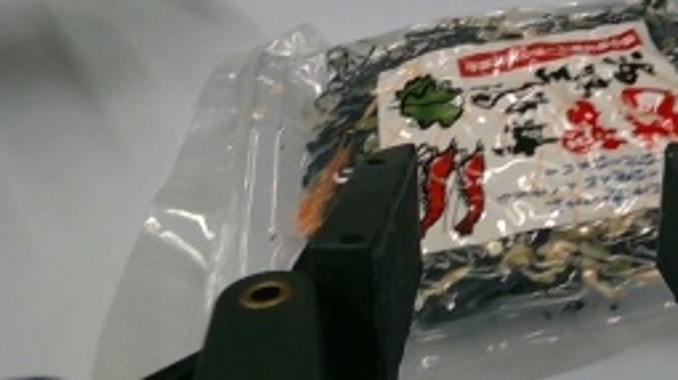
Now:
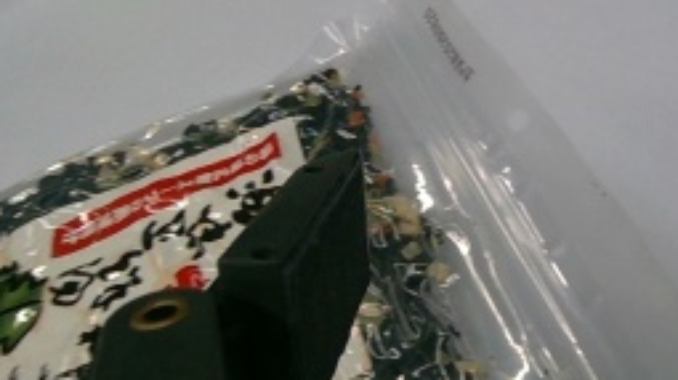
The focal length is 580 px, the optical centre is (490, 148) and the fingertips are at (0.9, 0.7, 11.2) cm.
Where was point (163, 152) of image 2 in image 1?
[533, 26]
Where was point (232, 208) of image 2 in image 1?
[612, 70]
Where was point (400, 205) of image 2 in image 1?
out of view
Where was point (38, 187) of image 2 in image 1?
[432, 31]
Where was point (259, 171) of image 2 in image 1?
[627, 51]
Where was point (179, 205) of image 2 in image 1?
[562, 61]
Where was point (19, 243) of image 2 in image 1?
[429, 63]
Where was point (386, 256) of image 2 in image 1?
out of view
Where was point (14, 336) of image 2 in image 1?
[448, 118]
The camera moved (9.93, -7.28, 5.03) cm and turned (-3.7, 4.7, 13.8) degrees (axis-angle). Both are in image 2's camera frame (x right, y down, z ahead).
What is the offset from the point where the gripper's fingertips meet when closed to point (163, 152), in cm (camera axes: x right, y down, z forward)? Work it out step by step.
In image 1: (533, 26)
Lens distortion: small
With the camera's turn undone = (533, 26) rotated by (3.7, -4.7, -13.8) degrees = (451, -14)
Shift in x = 451 - 163 = 288 px
Pixels from centre = 451 - 490 = -39 px
Depth = (focal length × move right - pixels from centre × move ahead) / shift = (580 × 9.93 - (-39) × 5.03) / 288 = (5759.4 - (-196.17)) / 288 = 5955.57 / 288 = 20.7 cm
Right of the camera = (x - centre x) × depth / focal length = (163 - 490) × 20.7 / 580 = -11.7 cm
Down from the camera = (y - centre y) × depth / focal length = (152 - 148) × 20.7 / 580 = 0.1 cm
From the fingertips = (right, down, depth) - fingertips = (-11.7, 0.1, 20.7) - (0.9, 0.7, 11.2) = (-12.6, -0.6, 9.5) cm
Would closing now pinch that exact spot? no
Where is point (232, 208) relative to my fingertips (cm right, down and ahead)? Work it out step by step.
In image 1: (612, 70)
Lens distortion: small
With the camera's turn undone = (612, 70) rotated by (3.7, -4.7, -13.8) degrees = (538, 12)
Shift in x = 538 - 232 = 306 px
Pixels from centre = 538 - 490 = 48 px
Depth = (focal length × move right - pixels from centre × move ahead) / shift = (580 × 9.93 - 48 × 5.03) / 306 = (5759.4 - 241.44) / 306 = 5517.96 / 306 = 18.0 cm
Right of the camera = (x - centre x) × depth / focal length = (232 - 490) × 18.0 / 580 = -8.0 cm
Down from the camera = (y - centre y) × depth / focal length = (208 - 148) × 18.0 / 580 = 1.9 cm
From the fingertips = (right, down, depth) - fingertips = (-8.0, 1.9, 18.0) - (0.9, 0.7, 11.2) = (-8.9, 1.2, 6.8) cm
Would closing now pinch that exact spot? no
